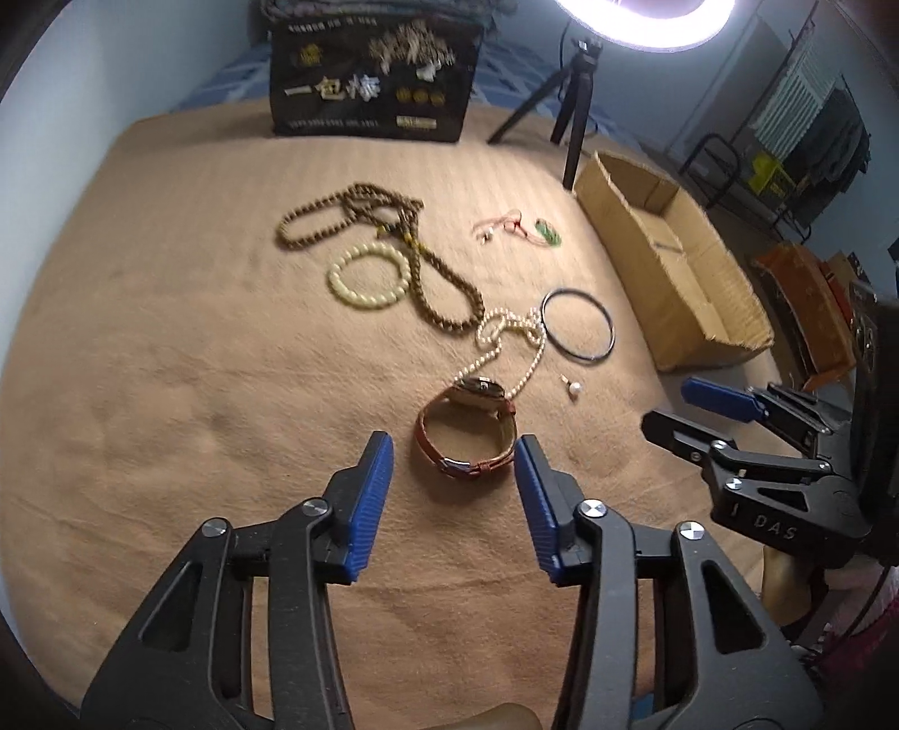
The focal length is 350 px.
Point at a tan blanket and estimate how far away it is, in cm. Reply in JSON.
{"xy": [189, 373], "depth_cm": 18.0}
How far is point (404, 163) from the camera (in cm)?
32.8
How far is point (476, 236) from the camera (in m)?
0.293
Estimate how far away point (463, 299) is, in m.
0.256
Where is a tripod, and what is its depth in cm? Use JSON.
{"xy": [579, 69], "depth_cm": 28.5}
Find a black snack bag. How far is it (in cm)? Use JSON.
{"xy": [360, 74], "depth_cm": 28.6}
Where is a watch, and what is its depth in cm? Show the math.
Pixel: (485, 393)
Endpoints: (427, 456), (512, 403)
Size in pixels = sqrt((512 - 427)^2 + (456 - 403)^2) = 100 px
Actual size ≈ 5.9 cm
Depth = focal length * actual size / size in pixels = 350 * 5.9 / 100 = 20.6 cm
